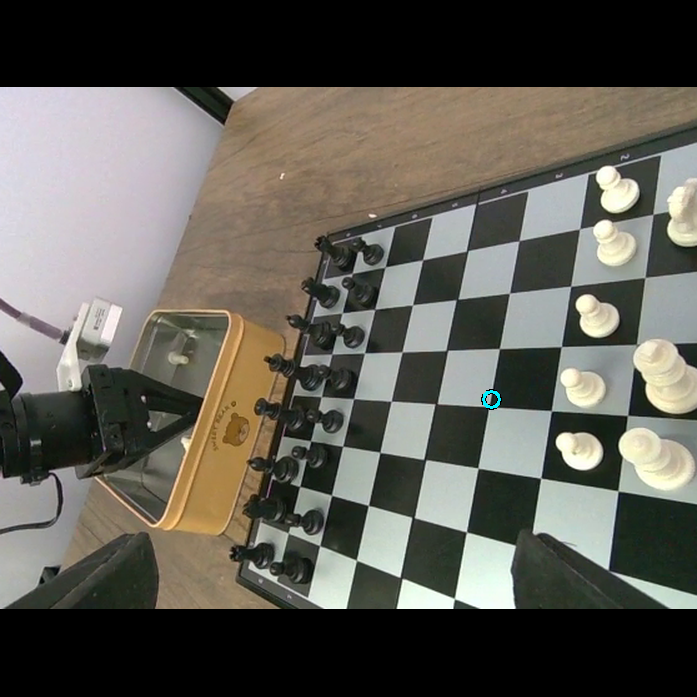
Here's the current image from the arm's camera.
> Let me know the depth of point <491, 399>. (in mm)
249 mm.
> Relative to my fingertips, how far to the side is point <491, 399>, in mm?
81 mm to the right.
